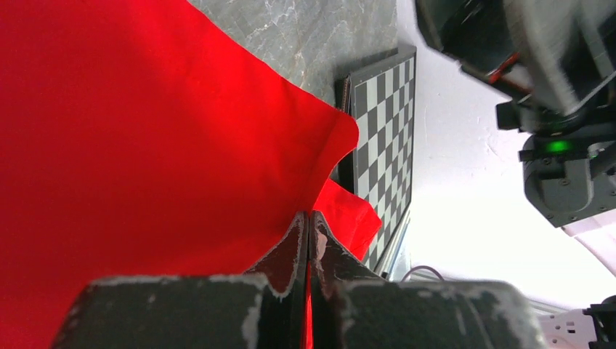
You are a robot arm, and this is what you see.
How long would a straight line from pixel <261, 106> to pixel <46, 131> be? I need it in mm. A rough figure will do.
They're about 104 millimetres apart.
Along the viewing direction, how far away is pixel <578, 321>? I need it in mm. A rough figure will do.
Its depth is about 386 millimetres.
What's the as-the-crow-flies distance from pixel <325, 279> to pixel <578, 321>? I need it in mm. A rough figure will do.
Looks like 480 millimetres.
Looking at this photo, what's the depth of pixel <396, 40>? I need it in mm. A rough figure will do.
Somewhere near 500 millimetres.
When you look at this photo, can you tell me which of the two, pixel <46, 131> or pixel <479, 153>, is positioned farther away from the camera that took it?
pixel <479, 153>
How far apart, point to point, are pixel <396, 40> and pixel <479, 153>? I need it in mm. A rough figure will do.
It's about 281 millimetres.
Camera-to-pixel <261, 106> range? I need it in mm. A rough figure will do.
I'd say 190 millimetres.
